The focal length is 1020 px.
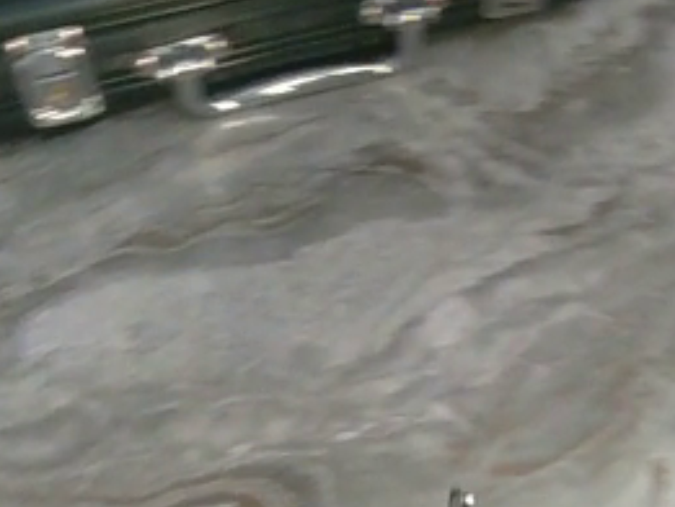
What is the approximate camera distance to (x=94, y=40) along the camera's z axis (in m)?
0.409

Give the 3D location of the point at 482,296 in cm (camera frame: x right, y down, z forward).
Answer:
(5.2, 1.5, 35.8)

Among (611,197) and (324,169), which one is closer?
(611,197)

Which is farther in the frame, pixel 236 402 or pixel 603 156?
pixel 603 156

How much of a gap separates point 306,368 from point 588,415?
0.311ft

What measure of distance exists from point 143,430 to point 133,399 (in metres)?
0.014

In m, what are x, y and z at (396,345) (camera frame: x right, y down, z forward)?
(0.021, 0.031, 0.347)

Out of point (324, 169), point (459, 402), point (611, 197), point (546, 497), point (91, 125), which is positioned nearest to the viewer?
point (546, 497)

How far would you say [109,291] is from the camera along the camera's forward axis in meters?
0.380

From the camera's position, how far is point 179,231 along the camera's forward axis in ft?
1.302

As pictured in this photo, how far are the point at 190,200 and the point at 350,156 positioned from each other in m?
0.066

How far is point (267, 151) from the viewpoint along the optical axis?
16.68 inches

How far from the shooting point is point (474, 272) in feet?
1.198

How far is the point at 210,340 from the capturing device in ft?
1.173

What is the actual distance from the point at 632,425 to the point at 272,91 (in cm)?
21.5

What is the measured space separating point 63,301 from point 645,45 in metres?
0.272

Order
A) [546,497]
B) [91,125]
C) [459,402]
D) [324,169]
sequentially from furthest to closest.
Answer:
[91,125]
[324,169]
[459,402]
[546,497]

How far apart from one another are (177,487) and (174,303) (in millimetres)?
76

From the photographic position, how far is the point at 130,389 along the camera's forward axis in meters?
0.347

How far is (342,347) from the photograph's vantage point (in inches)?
13.74

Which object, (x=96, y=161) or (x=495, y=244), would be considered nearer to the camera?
(x=495, y=244)

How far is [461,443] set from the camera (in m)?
0.317

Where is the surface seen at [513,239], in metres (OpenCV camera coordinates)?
(0.066, -0.005, 0.376)
